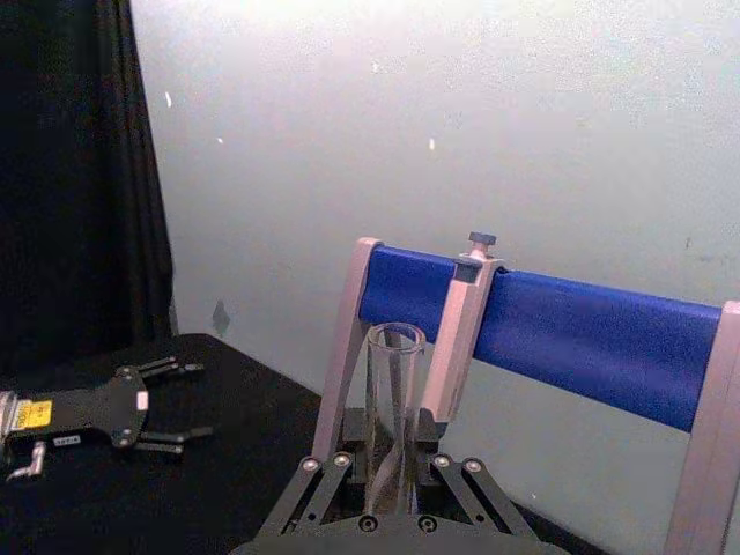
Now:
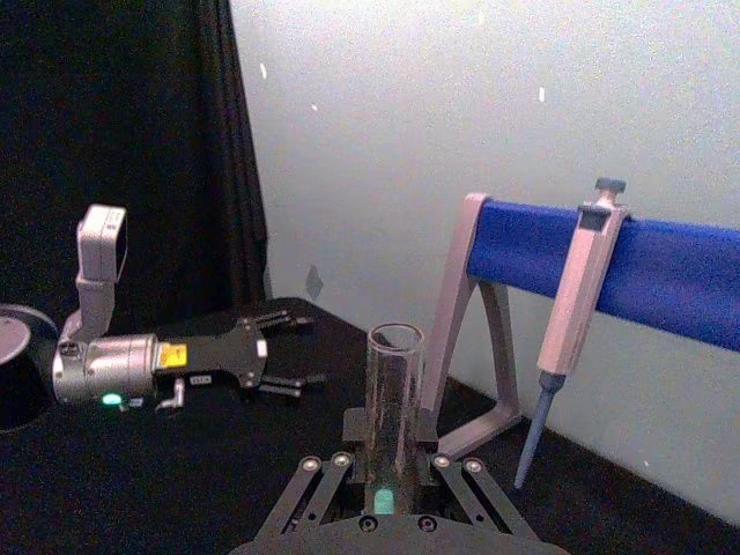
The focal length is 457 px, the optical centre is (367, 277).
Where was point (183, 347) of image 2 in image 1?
[47, 404]
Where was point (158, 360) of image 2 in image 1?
[15, 420]
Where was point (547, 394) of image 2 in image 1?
hidden
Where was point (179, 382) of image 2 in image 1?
[40, 445]
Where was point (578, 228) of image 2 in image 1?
[454, 278]
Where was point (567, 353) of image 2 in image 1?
[447, 400]
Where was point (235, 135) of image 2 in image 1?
[138, 164]
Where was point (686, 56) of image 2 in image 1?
[550, 119]
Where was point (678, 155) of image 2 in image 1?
[548, 207]
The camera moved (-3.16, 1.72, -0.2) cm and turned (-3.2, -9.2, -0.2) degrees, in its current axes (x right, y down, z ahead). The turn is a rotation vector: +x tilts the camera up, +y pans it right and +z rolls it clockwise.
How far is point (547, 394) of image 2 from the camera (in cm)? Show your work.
Same point in image 1: hidden, so can't triangulate
Depth ≈ 32.8 cm
